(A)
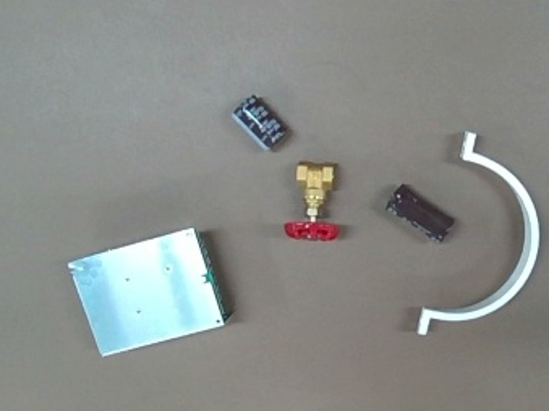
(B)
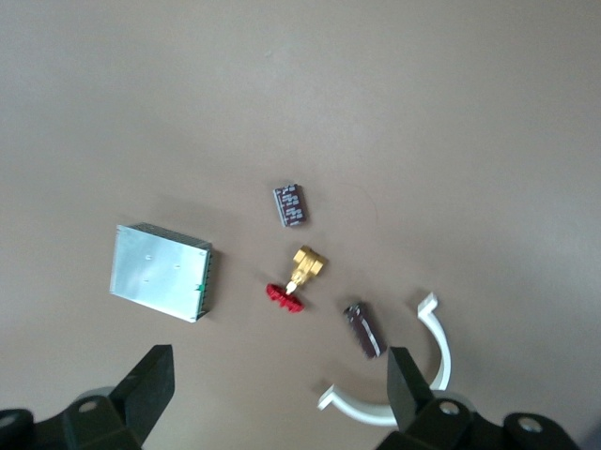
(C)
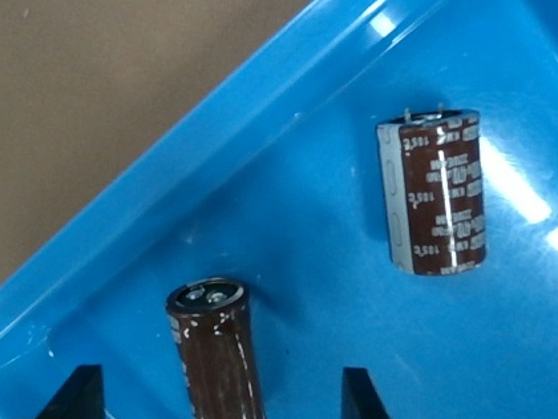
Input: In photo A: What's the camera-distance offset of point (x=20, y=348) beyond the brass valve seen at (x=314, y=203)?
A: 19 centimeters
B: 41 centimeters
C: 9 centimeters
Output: C
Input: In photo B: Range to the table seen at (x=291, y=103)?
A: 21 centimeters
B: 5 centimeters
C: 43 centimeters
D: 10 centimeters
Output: C
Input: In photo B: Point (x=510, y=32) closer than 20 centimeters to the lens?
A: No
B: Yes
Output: A
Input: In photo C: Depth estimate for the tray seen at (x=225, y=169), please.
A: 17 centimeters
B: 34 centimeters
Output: A
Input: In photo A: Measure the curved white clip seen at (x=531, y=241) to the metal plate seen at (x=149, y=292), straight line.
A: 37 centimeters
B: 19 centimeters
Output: A
